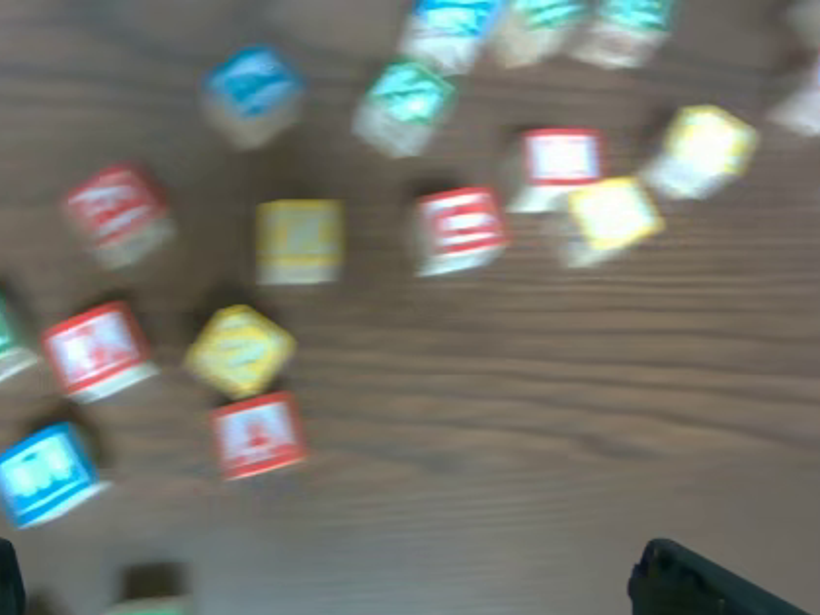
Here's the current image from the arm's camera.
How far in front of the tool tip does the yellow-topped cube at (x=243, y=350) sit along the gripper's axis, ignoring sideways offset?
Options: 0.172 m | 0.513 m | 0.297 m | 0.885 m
0.172 m
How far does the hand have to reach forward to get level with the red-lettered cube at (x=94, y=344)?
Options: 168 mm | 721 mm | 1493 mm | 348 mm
168 mm
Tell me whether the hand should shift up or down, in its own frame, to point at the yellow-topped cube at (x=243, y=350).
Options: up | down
down
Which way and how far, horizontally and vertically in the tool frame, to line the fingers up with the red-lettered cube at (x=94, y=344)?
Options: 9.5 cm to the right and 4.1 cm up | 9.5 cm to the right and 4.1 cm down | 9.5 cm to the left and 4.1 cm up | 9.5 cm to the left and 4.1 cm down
9.5 cm to the left and 4.1 cm down
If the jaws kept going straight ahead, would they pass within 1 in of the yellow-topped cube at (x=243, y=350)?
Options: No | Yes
No
